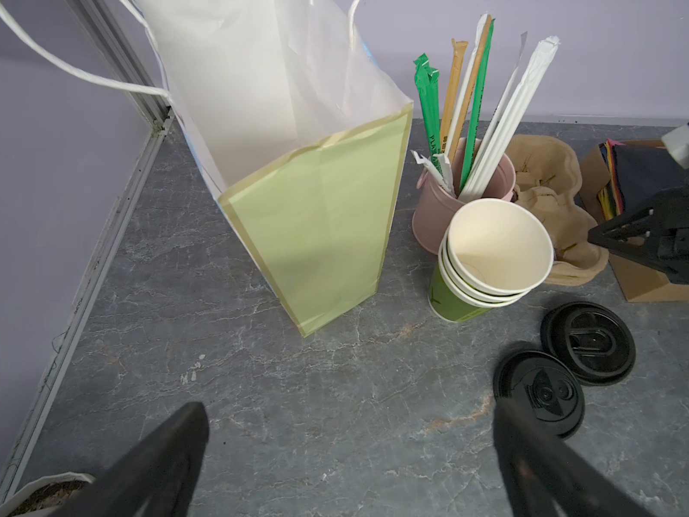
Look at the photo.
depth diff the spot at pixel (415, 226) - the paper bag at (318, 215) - 22.8 cm.
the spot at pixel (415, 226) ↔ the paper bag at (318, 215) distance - 25.6 cm.
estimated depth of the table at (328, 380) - 34.7 cm.
